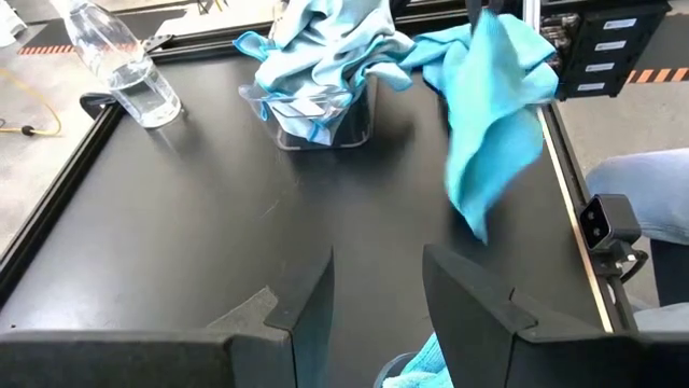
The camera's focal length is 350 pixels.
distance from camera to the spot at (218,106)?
around 60.8 cm
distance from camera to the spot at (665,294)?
around 61.0 cm
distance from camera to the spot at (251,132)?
around 55.4 cm
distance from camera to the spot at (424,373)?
around 20.9 cm
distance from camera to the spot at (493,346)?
around 6.5 cm
